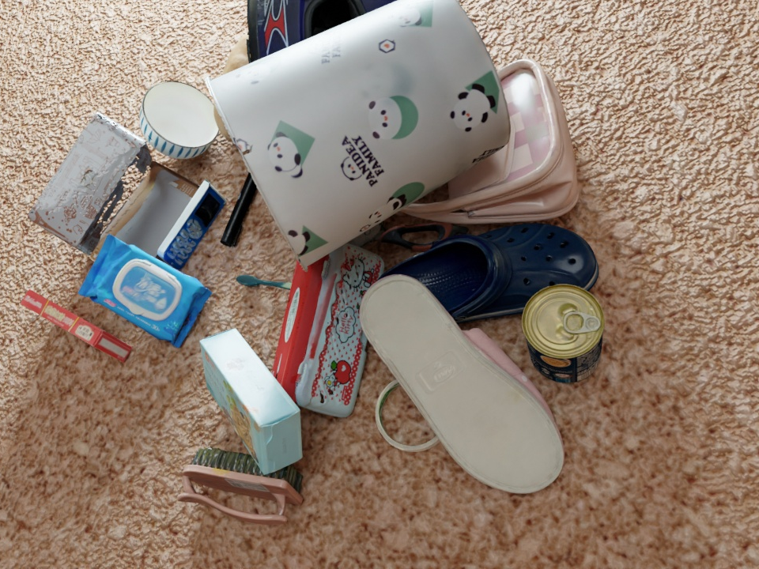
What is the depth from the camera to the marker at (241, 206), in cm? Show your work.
Edges: (251, 176), (225, 246)
True span parallel to the image plane ≈ 10.4 cm
Apparent span = √((251 - 225)² + (246 - 176)²) = 75 px
Focal length ≈ 730 px
Depth = focal length · true span / apparent span = 730 · 10.4 / 75 = 101.2 cm
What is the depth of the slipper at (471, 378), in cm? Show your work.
Edges: (360, 311), (561, 472)
True span parallel to the image plane ≈ 27.3 cm
Apparent span = √((561 - 360)² + (472 - 311)²) = 258 px
Depth = focal length · true span / apparent span = 730 · 27.3 / 258 = 77.2 cm
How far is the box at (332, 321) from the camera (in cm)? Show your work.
Edges: (345, 244), (309, 410)
True span parallel to the image plane ≈ 20.3 cm
Apparent span = √((345 - 309)² + (410 - 244)²) = 170 px
Depth = focal length · true span / apparent span = 730 · 20.3 / 170 = 87.2 cm
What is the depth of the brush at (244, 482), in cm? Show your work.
Edges: (183, 470), (302, 502)
True span parallel to the image plane ≈ 14.2 cm
Apparent span = √((302 - 183)² + (502 - 470)²) = 123 px
Depth = focal length · true span / apparent span = 730 · 14.2 / 123 = 84.3 cm
